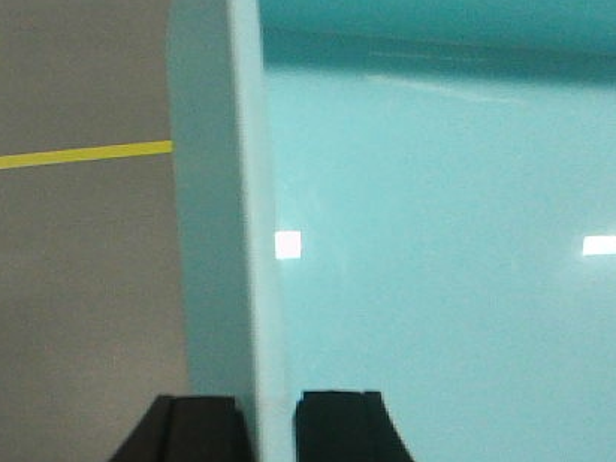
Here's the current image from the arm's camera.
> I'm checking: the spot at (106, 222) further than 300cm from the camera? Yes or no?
No.
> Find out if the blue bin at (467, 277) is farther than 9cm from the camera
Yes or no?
Yes.
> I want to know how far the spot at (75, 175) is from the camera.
About 183.3cm.
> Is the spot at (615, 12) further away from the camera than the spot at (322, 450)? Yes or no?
Yes.
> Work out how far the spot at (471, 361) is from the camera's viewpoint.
About 20.2cm.
